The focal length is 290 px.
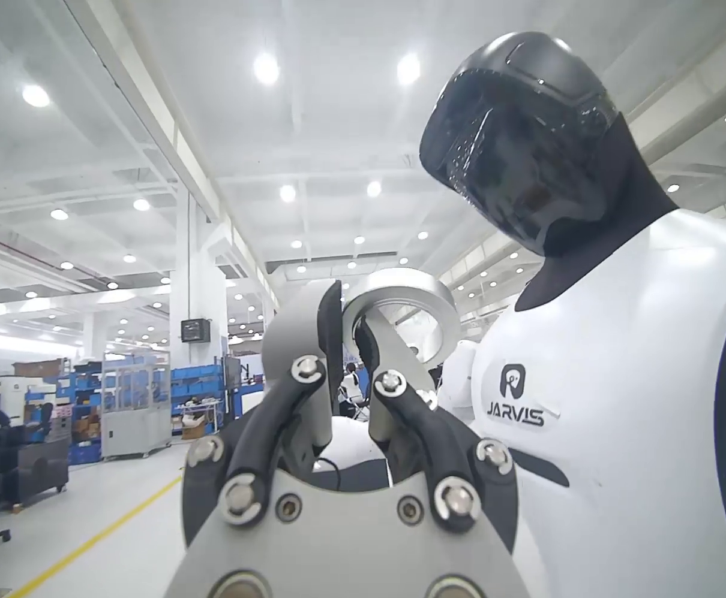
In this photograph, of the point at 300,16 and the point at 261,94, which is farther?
the point at 261,94

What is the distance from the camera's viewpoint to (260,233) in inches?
287.88

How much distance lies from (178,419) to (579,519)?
771.5 centimetres

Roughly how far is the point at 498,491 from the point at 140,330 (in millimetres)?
9329

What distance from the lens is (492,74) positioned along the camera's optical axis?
0.27 metres

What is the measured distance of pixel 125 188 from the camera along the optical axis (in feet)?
16.57

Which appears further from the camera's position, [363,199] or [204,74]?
[363,199]

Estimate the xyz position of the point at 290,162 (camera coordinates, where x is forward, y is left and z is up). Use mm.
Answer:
(5447, 1390, 2616)

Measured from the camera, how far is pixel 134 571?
1671mm

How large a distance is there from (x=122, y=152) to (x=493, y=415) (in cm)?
634.3

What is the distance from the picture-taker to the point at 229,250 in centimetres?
672.5

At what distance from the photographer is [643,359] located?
0.597 ft

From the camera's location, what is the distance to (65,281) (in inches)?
263.72

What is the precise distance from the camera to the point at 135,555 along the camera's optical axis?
1875mm

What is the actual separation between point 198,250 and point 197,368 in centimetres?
272.0

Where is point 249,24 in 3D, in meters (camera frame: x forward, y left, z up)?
(3.450, 1.423, 3.485)

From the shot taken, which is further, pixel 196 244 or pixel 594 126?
pixel 196 244

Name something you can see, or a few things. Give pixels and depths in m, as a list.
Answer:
- square column (199,275): 6.381 m
- glazed machine enclosure (134,408): 5.005 m
- high white ceiling (153,77): 3.757 m
